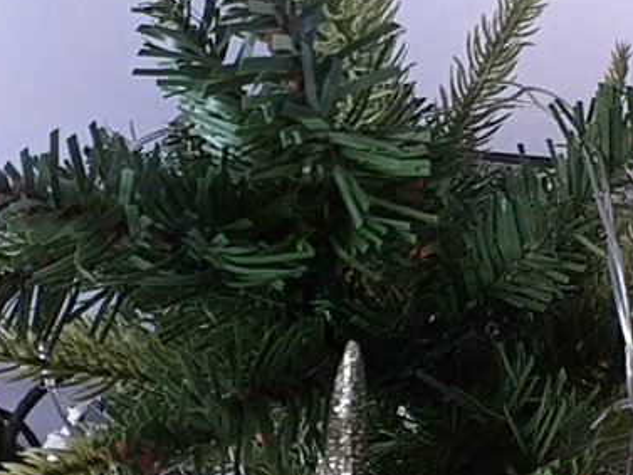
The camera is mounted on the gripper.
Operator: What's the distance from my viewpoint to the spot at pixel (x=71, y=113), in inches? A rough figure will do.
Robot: 26 in.
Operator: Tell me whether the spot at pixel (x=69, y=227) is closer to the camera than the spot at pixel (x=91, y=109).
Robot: Yes.
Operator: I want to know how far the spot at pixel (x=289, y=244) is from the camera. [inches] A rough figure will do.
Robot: 5 in.
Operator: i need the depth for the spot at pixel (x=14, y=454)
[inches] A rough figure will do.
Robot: 11 in.
